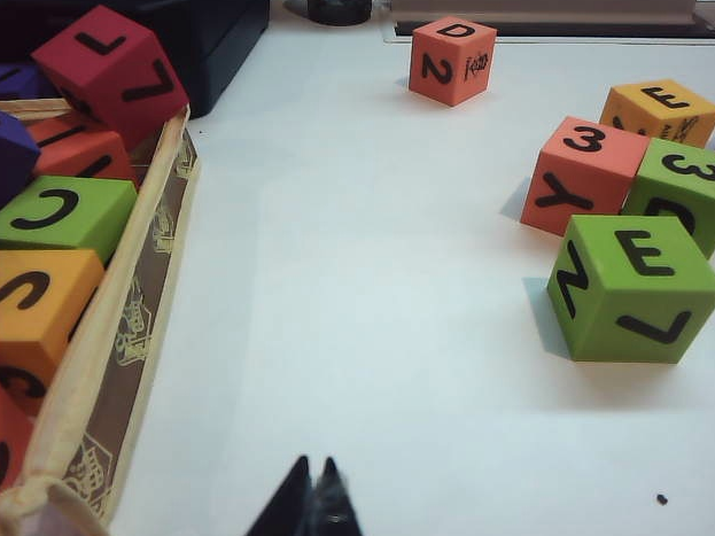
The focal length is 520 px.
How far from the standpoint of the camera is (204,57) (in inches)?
15.83

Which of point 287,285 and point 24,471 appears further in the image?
point 287,285

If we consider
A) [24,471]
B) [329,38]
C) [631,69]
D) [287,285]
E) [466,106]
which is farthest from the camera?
[329,38]

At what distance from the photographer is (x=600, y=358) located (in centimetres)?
24.4

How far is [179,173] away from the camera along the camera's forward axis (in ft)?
1.069

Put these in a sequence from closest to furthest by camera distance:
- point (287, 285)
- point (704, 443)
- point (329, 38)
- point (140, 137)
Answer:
point (704, 443) < point (287, 285) < point (140, 137) < point (329, 38)

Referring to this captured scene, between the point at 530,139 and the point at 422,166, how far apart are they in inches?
3.80

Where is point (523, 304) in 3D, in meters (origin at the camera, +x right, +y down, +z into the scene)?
(0.088, 0.019, 0.274)

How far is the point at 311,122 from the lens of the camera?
16.69 inches

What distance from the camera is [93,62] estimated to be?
0.922ft

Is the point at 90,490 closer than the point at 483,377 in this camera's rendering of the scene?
Yes

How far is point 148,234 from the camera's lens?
25.4 cm

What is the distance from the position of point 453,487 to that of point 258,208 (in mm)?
209

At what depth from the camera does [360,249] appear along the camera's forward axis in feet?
1.006

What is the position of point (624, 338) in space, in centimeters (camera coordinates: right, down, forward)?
(12.0, 3.2, 23.4)

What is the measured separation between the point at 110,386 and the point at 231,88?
33.5 centimetres

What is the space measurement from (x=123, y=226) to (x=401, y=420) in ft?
0.522

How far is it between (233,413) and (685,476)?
18.6cm

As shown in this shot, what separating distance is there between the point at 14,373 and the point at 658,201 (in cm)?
30.9

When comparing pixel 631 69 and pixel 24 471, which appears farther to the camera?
pixel 631 69

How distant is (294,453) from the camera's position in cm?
21.2

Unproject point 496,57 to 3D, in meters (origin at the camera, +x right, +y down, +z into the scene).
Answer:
(0.140, -0.212, 0.527)

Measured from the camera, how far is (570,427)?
221 mm
